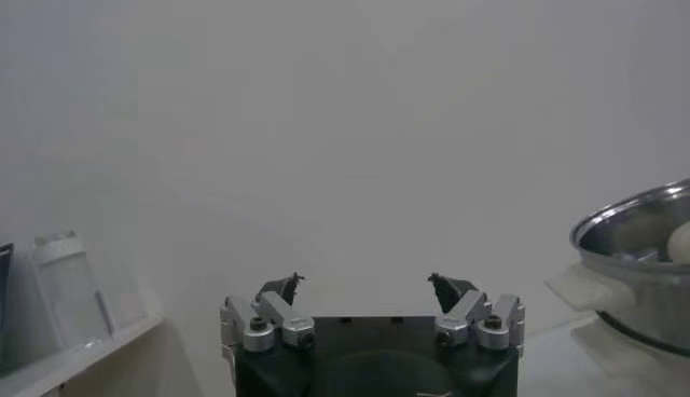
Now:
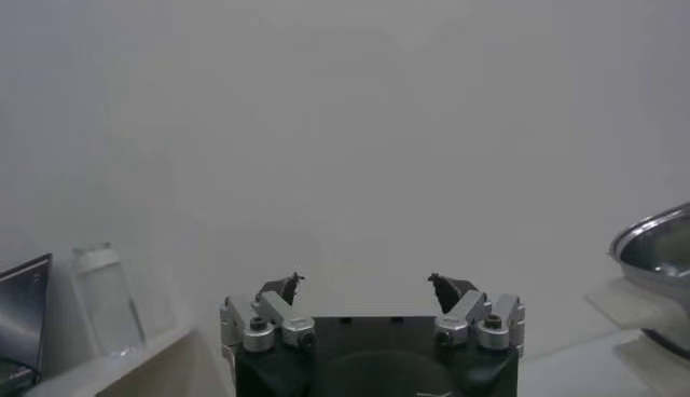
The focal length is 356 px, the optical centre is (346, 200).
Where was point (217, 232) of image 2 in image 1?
[188, 221]
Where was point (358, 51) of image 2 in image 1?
[332, 38]
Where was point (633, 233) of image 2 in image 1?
[593, 221]
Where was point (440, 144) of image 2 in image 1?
[413, 133]
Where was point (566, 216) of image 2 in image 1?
[535, 206]
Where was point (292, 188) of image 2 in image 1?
[265, 176]
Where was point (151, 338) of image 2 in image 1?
[119, 329]
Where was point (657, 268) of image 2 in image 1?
[614, 254]
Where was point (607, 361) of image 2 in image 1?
[569, 346]
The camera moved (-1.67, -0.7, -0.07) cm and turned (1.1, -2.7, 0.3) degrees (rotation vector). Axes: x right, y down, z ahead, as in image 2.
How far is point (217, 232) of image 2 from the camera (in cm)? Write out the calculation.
Same point in image 1: (188, 221)
Lens distortion: small
Without the rotation = (188, 221) rotated by (-1.1, 2.7, -0.3) degrees = (208, 228)
Parallax in x = 208 - 217 = -9 px, too small to triangulate
Depth by eye ≈ 65.2 cm
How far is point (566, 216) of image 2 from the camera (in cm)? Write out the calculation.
Same point in image 1: (535, 206)
Lens distortion: small
Without the rotation = (535, 206) rotated by (-1.1, 2.7, -0.3) degrees = (557, 212)
Parallax in x = 557 - 566 = -9 px, too small to triangulate
Depth by eye ≈ 60.7 cm
